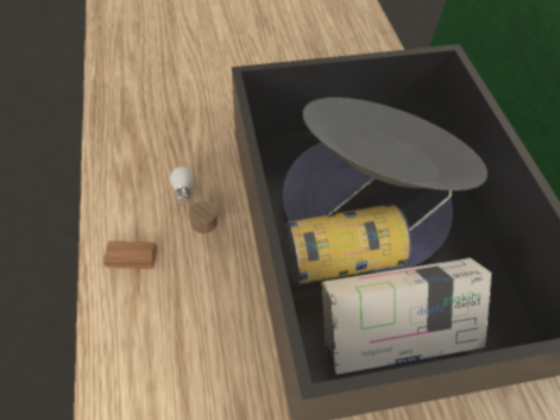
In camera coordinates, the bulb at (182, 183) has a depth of 592 millimeters.
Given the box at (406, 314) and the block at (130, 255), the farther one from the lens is the block.
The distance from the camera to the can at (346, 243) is 462 millimeters.
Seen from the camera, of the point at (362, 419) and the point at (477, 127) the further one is the point at (477, 127).
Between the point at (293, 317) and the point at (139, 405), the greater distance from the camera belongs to the point at (139, 405).
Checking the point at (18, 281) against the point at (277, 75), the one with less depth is the point at (277, 75).
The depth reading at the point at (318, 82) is 613 millimeters.
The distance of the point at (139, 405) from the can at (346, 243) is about 265 millimeters.
